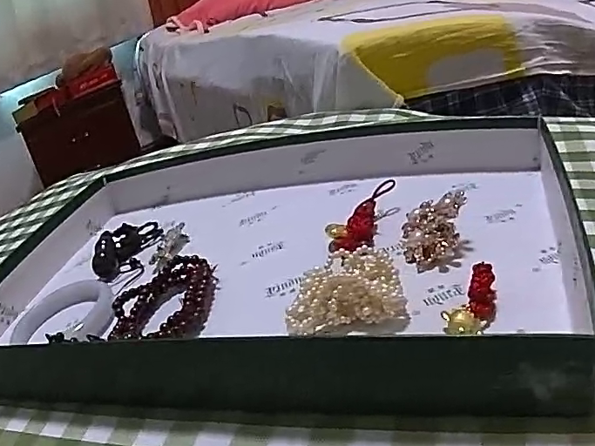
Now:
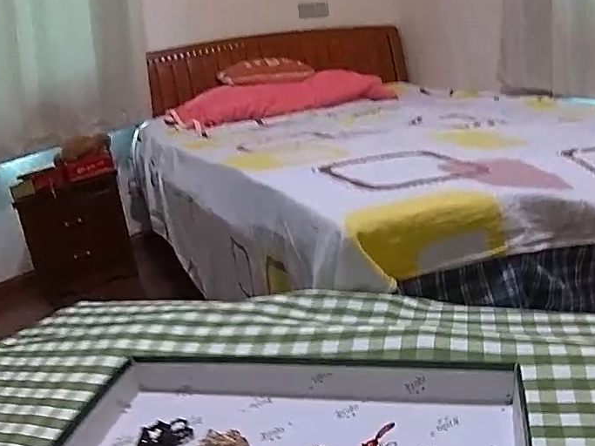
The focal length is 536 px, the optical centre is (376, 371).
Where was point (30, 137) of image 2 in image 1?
[28, 63]
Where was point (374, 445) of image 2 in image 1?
[370, 205]
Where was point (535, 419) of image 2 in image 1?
[569, 184]
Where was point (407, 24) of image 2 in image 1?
out of view
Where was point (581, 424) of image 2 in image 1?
out of view
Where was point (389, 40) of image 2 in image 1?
out of view
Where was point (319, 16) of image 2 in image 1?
out of view
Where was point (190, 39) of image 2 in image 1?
out of view
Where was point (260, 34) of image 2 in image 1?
out of view
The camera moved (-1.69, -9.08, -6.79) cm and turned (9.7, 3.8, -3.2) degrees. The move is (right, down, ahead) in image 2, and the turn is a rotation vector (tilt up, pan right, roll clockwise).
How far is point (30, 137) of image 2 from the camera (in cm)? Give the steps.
Match in image 1: (28, 63)
Lens distortion: too large to triangulate
Estimated depth ~ 181.5 cm
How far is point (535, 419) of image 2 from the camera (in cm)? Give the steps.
Match in image 1: (569, 184)
Lens distortion: too large to triangulate
Estimated depth ~ 38.4 cm
